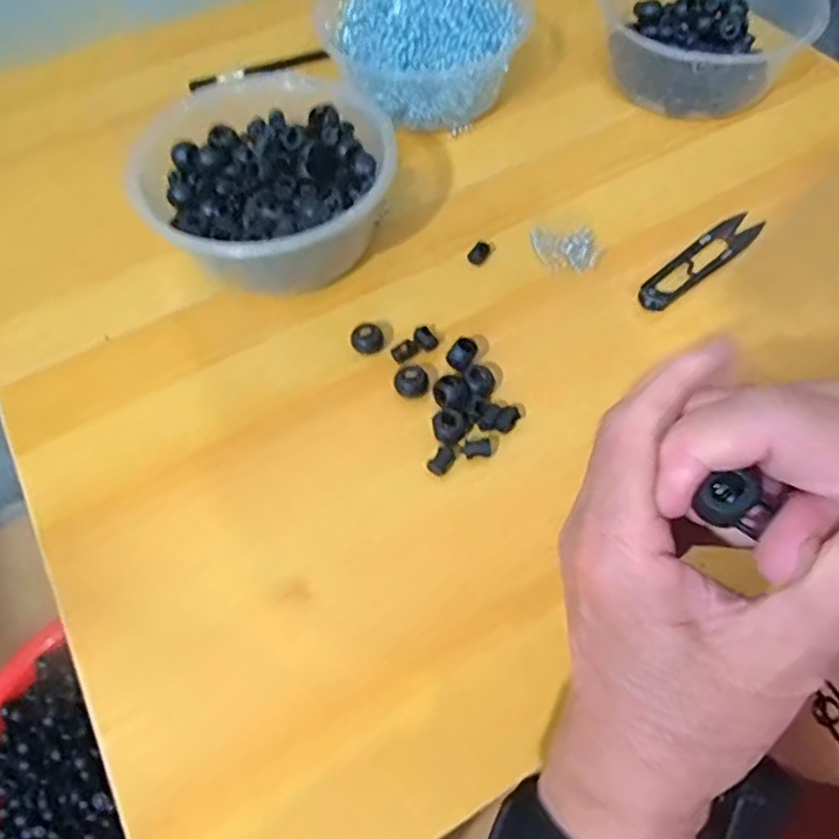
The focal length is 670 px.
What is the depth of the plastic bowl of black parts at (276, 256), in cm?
38.9
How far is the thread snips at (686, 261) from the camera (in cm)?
37.9
